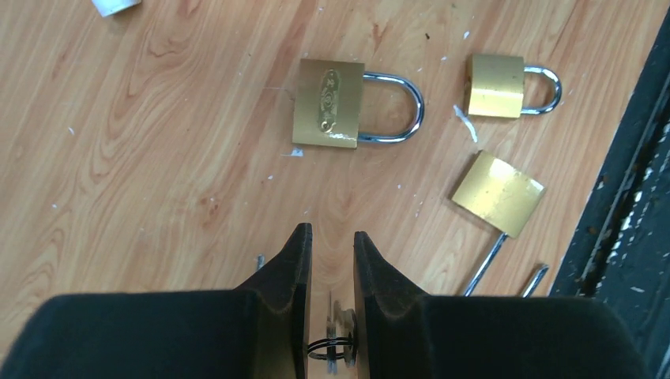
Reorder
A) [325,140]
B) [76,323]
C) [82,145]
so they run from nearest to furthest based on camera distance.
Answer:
[76,323]
[325,140]
[82,145]

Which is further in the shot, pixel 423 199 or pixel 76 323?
pixel 423 199

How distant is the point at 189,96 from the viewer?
27.9cm

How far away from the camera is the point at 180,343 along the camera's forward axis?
1.24 inches

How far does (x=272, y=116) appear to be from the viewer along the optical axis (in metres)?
0.275

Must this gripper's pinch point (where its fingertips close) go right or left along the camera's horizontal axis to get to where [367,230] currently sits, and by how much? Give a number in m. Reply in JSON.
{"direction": "right", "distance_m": 0.022}

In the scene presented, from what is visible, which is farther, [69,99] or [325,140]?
[69,99]

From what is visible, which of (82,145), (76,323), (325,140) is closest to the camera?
(76,323)

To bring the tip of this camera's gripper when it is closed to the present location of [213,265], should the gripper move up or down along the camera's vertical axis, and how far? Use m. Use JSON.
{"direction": "down", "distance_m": 0.040}

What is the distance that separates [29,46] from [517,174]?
41.1 centimetres

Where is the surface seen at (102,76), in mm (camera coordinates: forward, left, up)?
(283, 200, 98)

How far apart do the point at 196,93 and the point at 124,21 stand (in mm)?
89

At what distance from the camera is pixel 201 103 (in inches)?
10.96

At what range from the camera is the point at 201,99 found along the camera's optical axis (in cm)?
27.9

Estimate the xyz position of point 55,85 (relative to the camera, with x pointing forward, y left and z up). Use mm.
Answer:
(284, 241, 91)

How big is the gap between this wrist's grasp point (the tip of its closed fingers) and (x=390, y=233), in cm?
12.6

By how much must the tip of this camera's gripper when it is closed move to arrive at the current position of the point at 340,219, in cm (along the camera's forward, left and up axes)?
(12.1, 0.0, -0.3)

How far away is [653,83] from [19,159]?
52.0cm

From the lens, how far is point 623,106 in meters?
0.264

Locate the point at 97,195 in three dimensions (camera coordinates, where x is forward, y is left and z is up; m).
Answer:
(0.279, 0.201, -0.002)

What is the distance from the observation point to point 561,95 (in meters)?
0.258

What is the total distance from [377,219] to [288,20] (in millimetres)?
178

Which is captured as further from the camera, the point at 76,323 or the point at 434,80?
the point at 434,80

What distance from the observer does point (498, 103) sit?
254 mm

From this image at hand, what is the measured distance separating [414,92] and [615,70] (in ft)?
0.529

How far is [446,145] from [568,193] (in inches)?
4.01

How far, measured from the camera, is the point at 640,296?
0.257m
